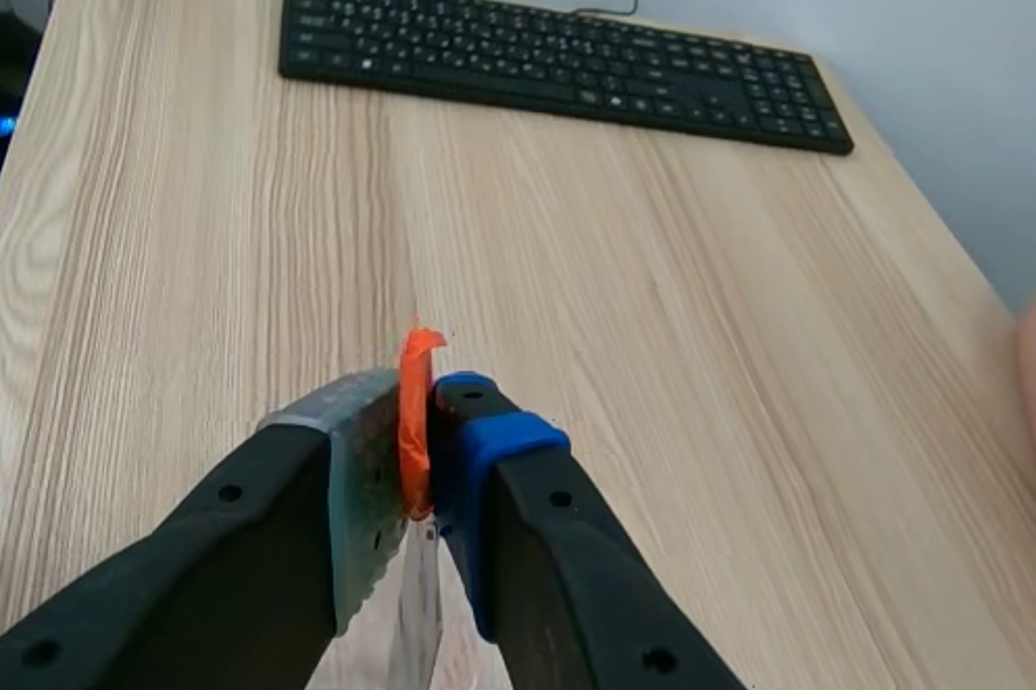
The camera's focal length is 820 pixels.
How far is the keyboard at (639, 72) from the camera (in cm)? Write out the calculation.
Real size ≈ 40.9 cm
Endpoints: (282, 22), (833, 100)
Size in the image = sqrt((833 - 282)^2 + (100 - 22)^2) = 556 px
Depth = focal length * real size / size in the image = 820 * 40.9 / 556 = 60.3 cm
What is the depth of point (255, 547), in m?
0.084
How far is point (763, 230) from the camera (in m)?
0.520
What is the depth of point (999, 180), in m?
0.657
